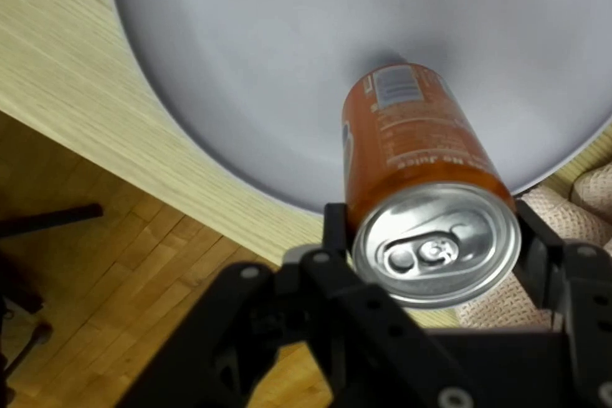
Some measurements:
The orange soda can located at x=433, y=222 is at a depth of 14.4 cm.
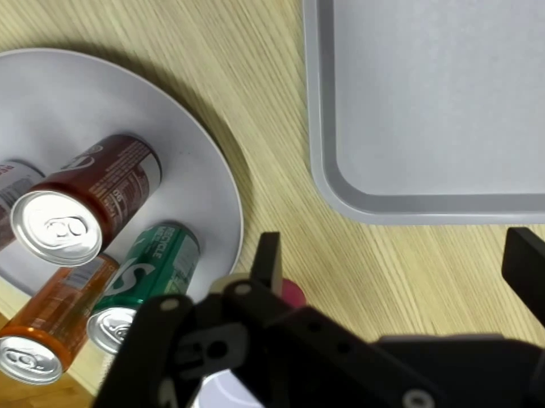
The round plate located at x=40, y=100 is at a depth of 32.2 cm.
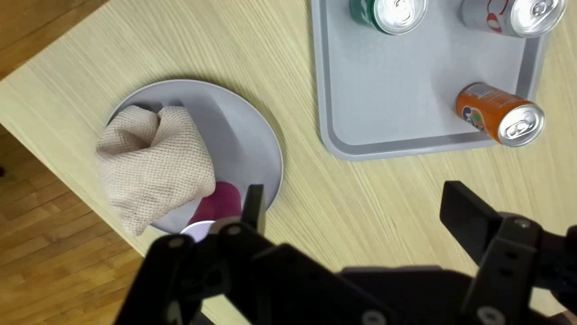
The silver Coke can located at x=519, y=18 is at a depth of 33.2 cm.
